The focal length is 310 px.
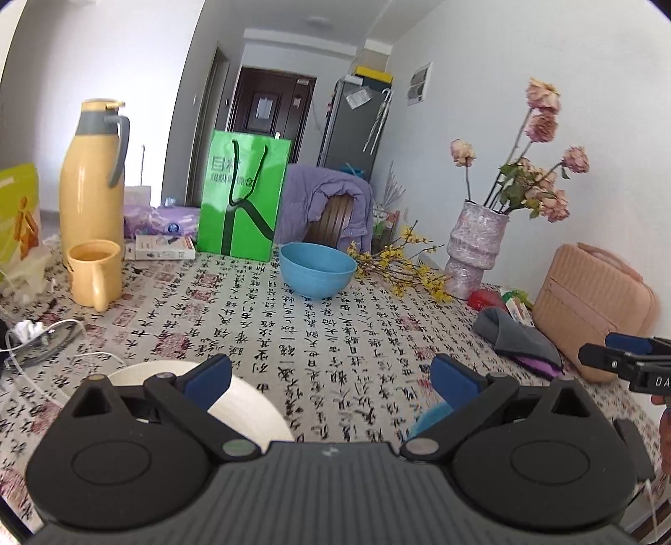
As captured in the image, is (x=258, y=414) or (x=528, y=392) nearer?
(x=528, y=392)

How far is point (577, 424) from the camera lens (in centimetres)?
5.4

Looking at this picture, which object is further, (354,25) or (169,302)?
(354,25)

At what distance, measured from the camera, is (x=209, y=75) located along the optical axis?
2760mm

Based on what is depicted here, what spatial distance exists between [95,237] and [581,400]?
62.3cm

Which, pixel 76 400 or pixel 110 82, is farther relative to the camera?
pixel 110 82

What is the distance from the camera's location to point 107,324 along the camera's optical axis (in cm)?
34.8

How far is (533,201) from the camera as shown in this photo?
1.947 feet

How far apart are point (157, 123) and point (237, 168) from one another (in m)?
2.37

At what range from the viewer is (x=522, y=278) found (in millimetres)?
948

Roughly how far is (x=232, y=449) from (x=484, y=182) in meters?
1.46

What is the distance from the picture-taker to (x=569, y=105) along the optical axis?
69.7 centimetres

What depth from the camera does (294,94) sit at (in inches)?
163.36

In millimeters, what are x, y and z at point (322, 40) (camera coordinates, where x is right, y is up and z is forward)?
(-137, 3403, 3503)

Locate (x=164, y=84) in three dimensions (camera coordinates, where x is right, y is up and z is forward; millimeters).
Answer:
(-1455, 1691, 2050)

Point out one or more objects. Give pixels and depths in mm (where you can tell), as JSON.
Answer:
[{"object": "lone blue bowl", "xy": [318, 268]}, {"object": "green bag", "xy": [241, 197], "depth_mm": 619}, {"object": "yellow thermos", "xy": [90, 176], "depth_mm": 388}]

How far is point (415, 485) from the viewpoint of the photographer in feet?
0.15

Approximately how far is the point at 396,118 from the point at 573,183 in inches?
84.50
